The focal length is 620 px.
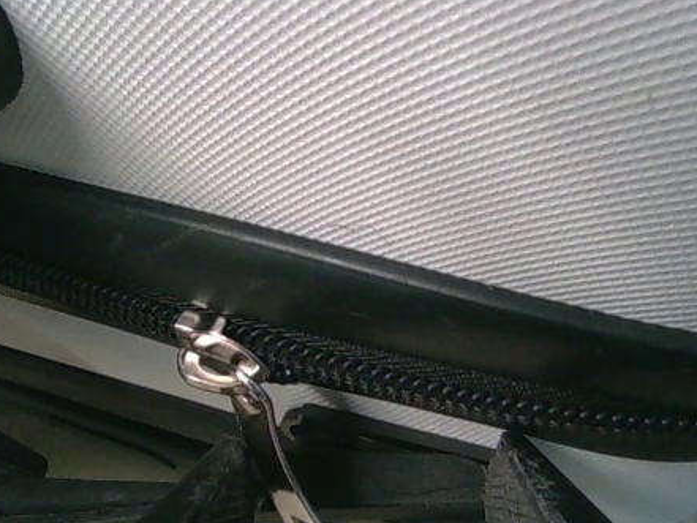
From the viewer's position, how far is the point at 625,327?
78 mm

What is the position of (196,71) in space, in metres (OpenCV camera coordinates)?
(-0.017, -0.021, 0.068)

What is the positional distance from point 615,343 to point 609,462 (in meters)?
0.035

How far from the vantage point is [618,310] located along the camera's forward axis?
0.256 ft

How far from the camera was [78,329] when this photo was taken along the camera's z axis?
13.1 centimetres

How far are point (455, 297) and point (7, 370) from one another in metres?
0.131

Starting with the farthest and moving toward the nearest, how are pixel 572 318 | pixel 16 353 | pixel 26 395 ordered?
1. pixel 26 395
2. pixel 16 353
3. pixel 572 318

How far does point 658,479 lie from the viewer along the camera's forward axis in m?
0.107

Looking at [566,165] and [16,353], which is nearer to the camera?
[566,165]

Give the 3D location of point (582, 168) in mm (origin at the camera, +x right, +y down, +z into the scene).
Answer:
(24, -10, 64)

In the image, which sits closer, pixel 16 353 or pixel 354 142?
pixel 354 142

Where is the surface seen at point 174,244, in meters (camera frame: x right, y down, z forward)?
(-0.025, -0.002, 0.088)

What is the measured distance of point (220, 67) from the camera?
0.067 metres

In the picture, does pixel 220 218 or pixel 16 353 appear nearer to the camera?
pixel 220 218

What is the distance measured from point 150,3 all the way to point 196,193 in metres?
0.026

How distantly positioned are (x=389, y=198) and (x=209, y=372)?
0.145ft

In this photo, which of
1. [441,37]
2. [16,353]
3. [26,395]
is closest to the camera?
[441,37]

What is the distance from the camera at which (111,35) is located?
68mm

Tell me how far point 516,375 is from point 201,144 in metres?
0.053

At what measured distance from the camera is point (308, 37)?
6.1cm

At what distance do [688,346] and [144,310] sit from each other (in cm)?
7.8

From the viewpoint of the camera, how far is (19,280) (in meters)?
0.103

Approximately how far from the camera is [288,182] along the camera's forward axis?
0.077m
